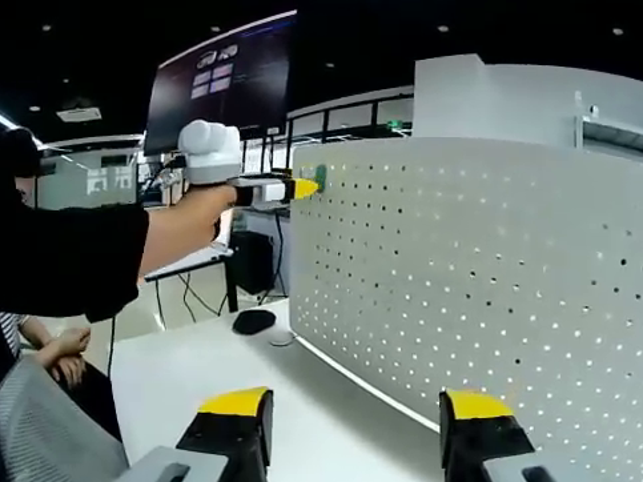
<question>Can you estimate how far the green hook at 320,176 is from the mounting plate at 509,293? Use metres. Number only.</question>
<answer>0.319</answer>
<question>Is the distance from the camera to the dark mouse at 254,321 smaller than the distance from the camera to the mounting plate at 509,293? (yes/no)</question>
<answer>no</answer>
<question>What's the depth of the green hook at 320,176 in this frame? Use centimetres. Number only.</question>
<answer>43.8</answer>
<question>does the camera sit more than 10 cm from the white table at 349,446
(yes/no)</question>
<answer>yes</answer>
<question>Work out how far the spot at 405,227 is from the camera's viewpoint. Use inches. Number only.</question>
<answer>12.7</answer>
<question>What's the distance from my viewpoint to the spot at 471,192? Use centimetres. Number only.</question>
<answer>25.2</answer>
